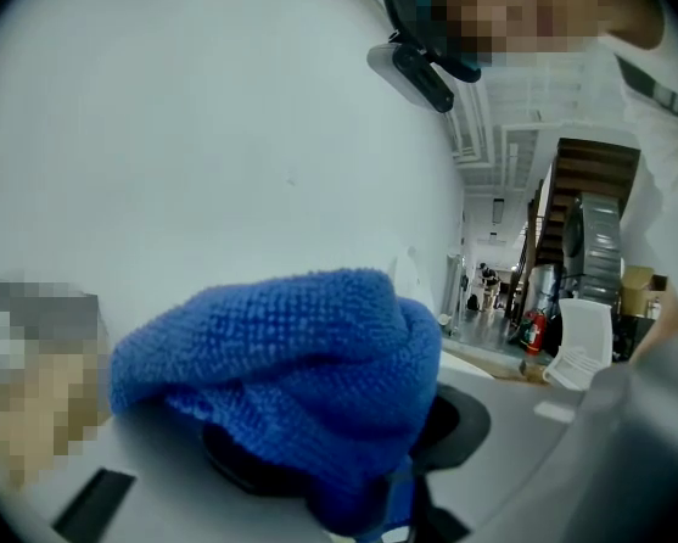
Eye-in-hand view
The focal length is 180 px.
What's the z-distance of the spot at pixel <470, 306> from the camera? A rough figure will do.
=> It's about 514cm away.
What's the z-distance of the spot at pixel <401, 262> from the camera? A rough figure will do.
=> It's about 95cm away.
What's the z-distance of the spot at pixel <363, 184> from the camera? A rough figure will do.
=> It's about 74cm away.
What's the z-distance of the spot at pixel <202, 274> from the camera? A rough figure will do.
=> It's about 36cm away.
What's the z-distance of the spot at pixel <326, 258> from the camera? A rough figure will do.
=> It's about 64cm away.
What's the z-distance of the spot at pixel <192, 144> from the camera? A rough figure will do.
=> It's about 29cm away.
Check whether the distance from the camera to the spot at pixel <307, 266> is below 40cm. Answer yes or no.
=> no
